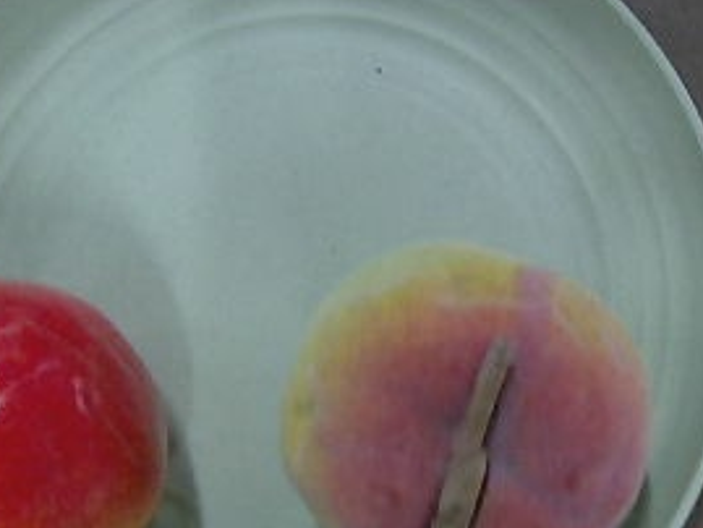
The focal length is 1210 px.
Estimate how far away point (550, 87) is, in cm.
31.4
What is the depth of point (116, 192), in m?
0.325
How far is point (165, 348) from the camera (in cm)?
31.9
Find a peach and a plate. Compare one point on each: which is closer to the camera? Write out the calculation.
Peach: pixel (398, 343), depth ≈ 25.0 cm
Plate: pixel (265, 77), depth ≈ 32.7 cm
Depths: 25.0 < 32.7
Closer to the camera: peach
